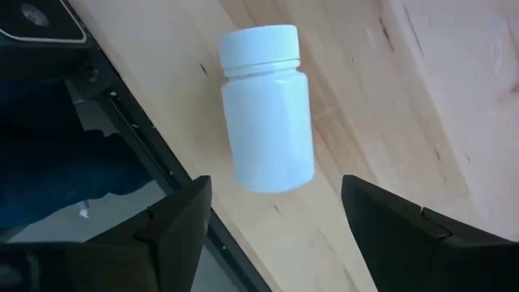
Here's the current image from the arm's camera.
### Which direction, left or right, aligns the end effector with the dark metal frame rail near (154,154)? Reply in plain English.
From what I can see, left.

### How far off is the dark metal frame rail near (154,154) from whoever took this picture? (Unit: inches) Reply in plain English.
About 6.1 inches.

